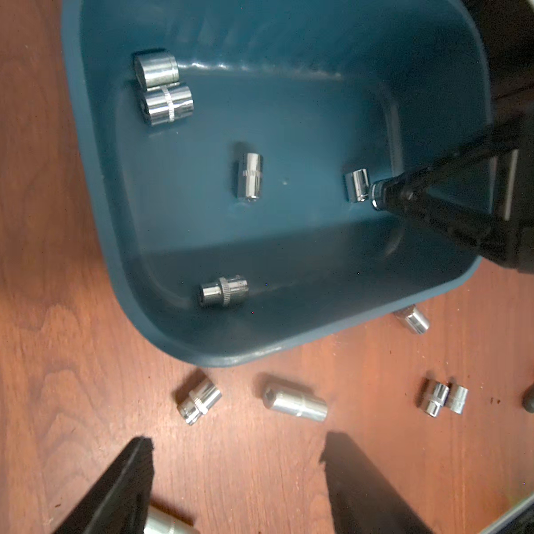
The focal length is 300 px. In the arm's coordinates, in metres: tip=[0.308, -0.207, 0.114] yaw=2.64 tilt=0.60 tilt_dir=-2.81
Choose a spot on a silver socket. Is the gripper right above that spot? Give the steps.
Silver socket: at (285, 399)
Going straight down, the gripper lands at: (175, 352)
Offset right in the picture: about 0.071 m
Offset up in the picture: about -0.035 m
Picture right, in the arm's axes = (cos(yaw), sin(yaw)) = (cos(2.64), sin(2.64)) = (-0.877, 0.481)
Picture up, in the arm's axes = (-sin(yaw), cos(yaw)) = (-0.481, -0.877)
Move = offset right * picture right + offset up * picture up = 0.071 * (-0.877, 0.481) + (-0.035) * (-0.481, -0.877) = (-0.045, 0.065) m
Target = tip + move = (0.308, -0.207) + (-0.045, 0.065) = (0.263, -0.142) m
Length of the move = sqrt((-0.045)^2 + 0.065^2) = 0.079 m
Lined up (within 0.02 m)? 0.079 >= 0.02, so no
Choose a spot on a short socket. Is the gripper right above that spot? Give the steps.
Short socket: at (436, 390)
Going straight down, the gripper lands at: (175, 352)
Offset right in the picture: about 0.239 m
Offset up in the picture: about -0.061 m
Picture right, in the arm's axes = (cos(yaw), sin(yaw)) = (cos(2.64), sin(2.64)) = (-0.877, 0.481)
Picture up, in the arm's axes = (-sin(yaw), cos(yaw)) = (-0.481, -0.877)
Move = offset right * picture right + offset up * picture up = 0.239 * (-0.877, 0.481) + (-0.061) * (-0.481, -0.877) = (-0.180, 0.168) m
Target = tip + move = (0.308, -0.207) + (-0.180, 0.168) = (0.128, -0.039) m
Length of the move = sqrt((-0.180)^2 + 0.168^2) = 0.246 m
Lined up (within 0.02 m)? 0.246 >= 0.02, so no
